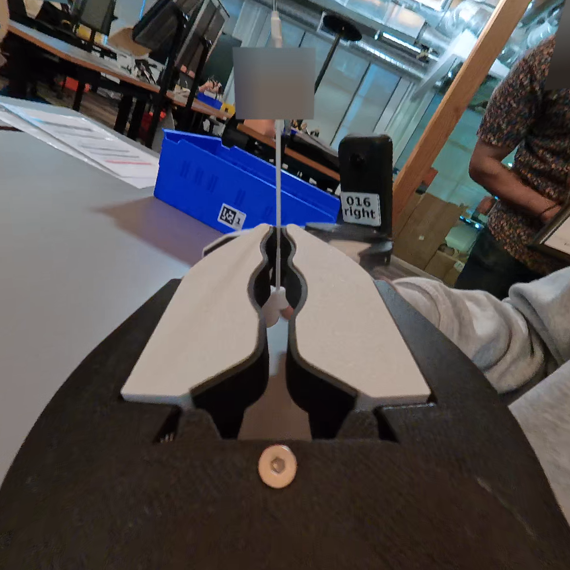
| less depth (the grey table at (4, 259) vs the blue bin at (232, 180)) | The grey table. |
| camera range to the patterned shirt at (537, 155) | 85 cm. |
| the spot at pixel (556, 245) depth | 72 cm. |
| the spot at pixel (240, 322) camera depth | 8 cm. |
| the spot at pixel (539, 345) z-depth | 34 cm. |
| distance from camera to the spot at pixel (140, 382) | 7 cm. |
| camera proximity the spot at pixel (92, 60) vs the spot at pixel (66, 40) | The spot at pixel (92, 60). |
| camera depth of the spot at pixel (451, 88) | 241 cm. |
